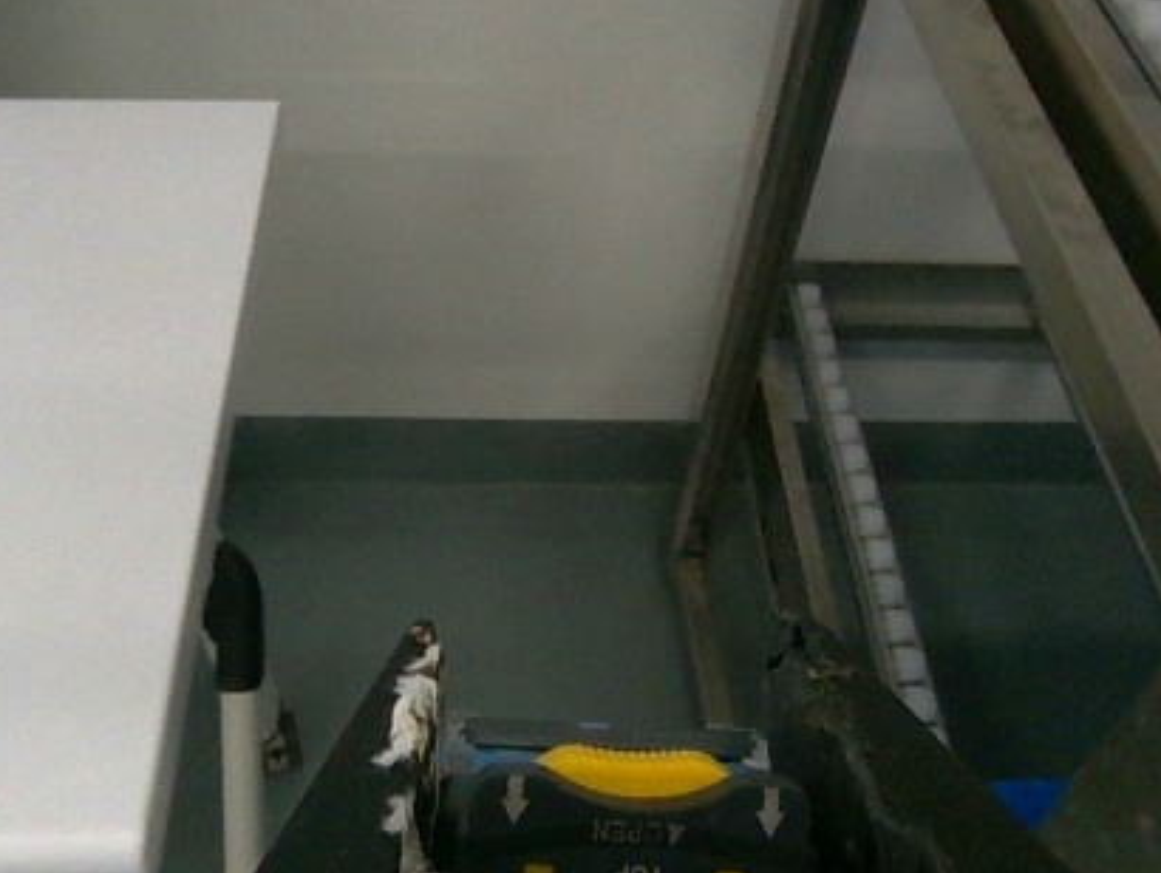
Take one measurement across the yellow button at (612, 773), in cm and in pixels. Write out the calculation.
Actual span ≈ 1.3 cm
Edge pixels: (544, 770), (725, 780)
Span in pixels = √((725 - 544)² + (780 - 770)²) = 181 px
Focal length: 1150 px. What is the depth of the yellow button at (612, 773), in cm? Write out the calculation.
Distance = focal length × actual span / span in pixels = 1150 × 1.3 / 181 = 8.3 cm
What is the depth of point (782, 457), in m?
1.08
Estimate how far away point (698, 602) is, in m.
1.28
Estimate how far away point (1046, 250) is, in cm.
56.9
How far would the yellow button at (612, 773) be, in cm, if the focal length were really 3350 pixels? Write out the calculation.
Distance = focal length × actual span / span in pixels = 3350 × 1.3 / 181 = 24.1 cm
